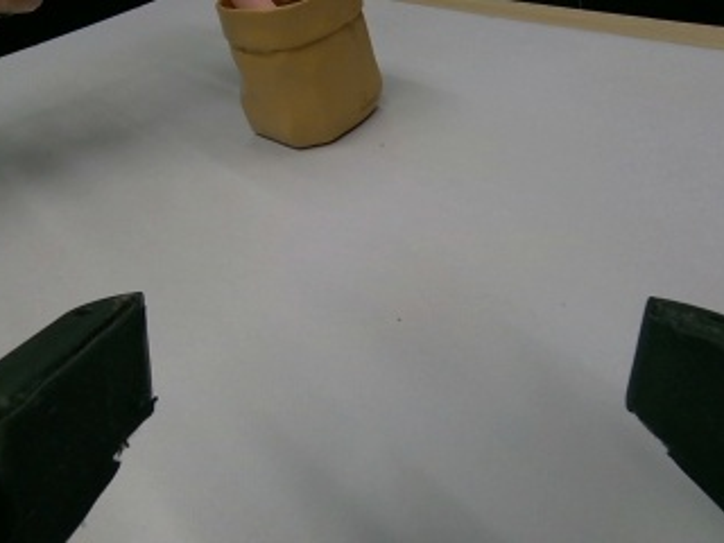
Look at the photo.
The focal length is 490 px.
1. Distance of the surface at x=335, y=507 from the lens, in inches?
About 5.6 in from the camera.
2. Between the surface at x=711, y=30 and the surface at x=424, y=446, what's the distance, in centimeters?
I get 33.0 cm.
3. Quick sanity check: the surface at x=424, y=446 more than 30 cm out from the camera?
no
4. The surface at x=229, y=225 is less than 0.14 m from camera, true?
no
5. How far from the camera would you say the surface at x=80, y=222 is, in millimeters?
About 260 mm.
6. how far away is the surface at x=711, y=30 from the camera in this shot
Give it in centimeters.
31.8 cm or so.
